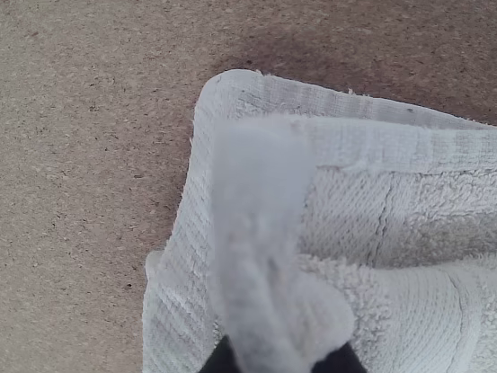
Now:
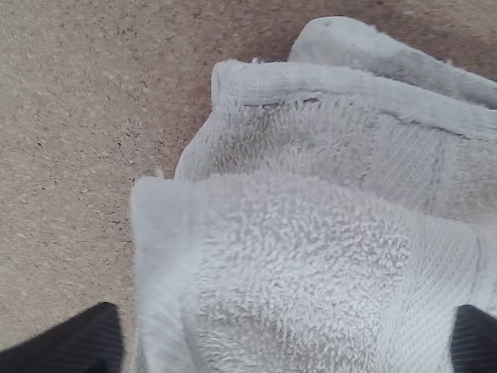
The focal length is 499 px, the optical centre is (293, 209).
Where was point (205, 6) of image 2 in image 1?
[98, 99]
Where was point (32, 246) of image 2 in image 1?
[7, 311]
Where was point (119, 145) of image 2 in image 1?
[53, 225]
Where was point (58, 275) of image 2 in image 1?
[30, 333]
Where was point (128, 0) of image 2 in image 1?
[40, 102]
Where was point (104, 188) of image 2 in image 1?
[49, 261]
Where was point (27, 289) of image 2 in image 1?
[9, 345]
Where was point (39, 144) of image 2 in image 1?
out of view
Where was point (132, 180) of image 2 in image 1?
[68, 253]
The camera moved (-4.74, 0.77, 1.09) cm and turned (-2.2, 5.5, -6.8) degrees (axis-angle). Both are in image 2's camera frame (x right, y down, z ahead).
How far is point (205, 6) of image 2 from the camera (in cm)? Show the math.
Same point in image 1: (98, 99)
Lens distortion: too large to triangulate
Estimated depth ~ 12.8 cm
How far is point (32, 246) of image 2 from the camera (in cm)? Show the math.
Same point in image 1: (7, 311)
Lens distortion: too large to triangulate
Estimated depth ~ 13.9 cm
